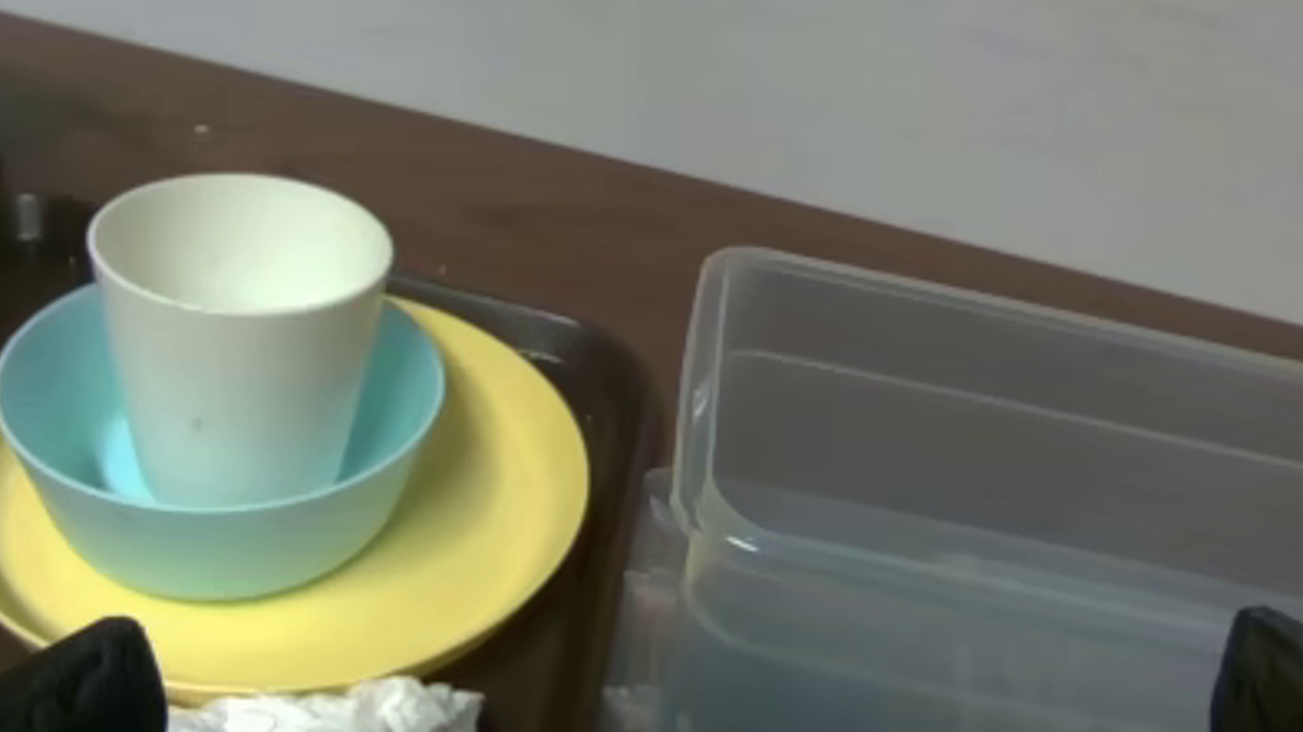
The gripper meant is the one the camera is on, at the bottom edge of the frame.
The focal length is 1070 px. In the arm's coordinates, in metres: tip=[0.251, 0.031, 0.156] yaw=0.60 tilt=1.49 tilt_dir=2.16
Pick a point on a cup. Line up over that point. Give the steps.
Cup: pixel (239, 258)
Going straight down, the gripper lands: below the image
Offset right in the image ≈ -0.113 m
Offset up in the image ≈ 0.207 m
Image right, in the arm's axes = (cos(yaw), sin(yaw)) = (cos(0.60), sin(0.60)) = (0.825, 0.565)
Image up, in the arm's axes = (-sin(yaw), cos(yaw)) = (-0.565, 0.825)
Move = offset right · image right + offset up · image up = -0.113 · (0.825, 0.565) + 0.207 · (-0.565, 0.825) = (-0.210, 0.107) m
New position = tip + move = (0.251, 0.031) + (-0.210, 0.107) = (0.041, 0.138) m
Distance to move = √((-0.210)² + 0.107²) = 0.236 m
Lined up to begin with (within 0.02 m)? 0.236 ≥ 0.02, so no
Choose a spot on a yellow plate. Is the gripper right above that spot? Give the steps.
Yellow plate: pixel (407, 605)
Going straight down, the gripper lands: below the image
Offset right in the image ≈ -0.049 m
Offset up in the image ≈ 0.152 m
Image right, in the arm's axes = (cos(yaw), sin(yaw)) = (cos(0.60), sin(0.60)) = (0.825, 0.565)
Image up, in the arm's axes = (-sin(yaw), cos(yaw)) = (-0.565, 0.825)
Move = offset right · image right + offset up · image up = -0.049 · (0.825, 0.565) + 0.152 · (-0.565, 0.825) = (-0.126, 0.098) m
New position = tip + move = (0.251, 0.031) + (-0.126, 0.098) = (0.125, 0.129) m
Distance to move = √((-0.126)² + 0.098²) = 0.160 m
Lined up (within 0.02 m)? 0.160 ≥ 0.02, so no
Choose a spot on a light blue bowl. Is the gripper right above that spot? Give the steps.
Light blue bowl: pixel (239, 552)
Going straight down, the gripper lands: below the image
Offset right in the image ≈ -0.091 m
Offset up in the image ≈ 0.145 m
Image right, in the arm's axes = (cos(yaw), sin(yaw)) = (cos(0.60), sin(0.60)) = (0.825, 0.565)
Image up, in the arm's axes = (-sin(yaw), cos(yaw)) = (-0.565, 0.825)
Move = offset right · image right + offset up · image up = -0.091 · (0.825, 0.565) + 0.145 · (-0.565, 0.825) = (-0.157, 0.068) m
New position = tip + move = (0.251, 0.031) + (-0.157, 0.068) = (0.094, 0.099) m
Distance to move = √((-0.157)² + 0.068²) = 0.171 m
Lined up (within 0.02 m)? 0.171 ≥ 0.02, so no
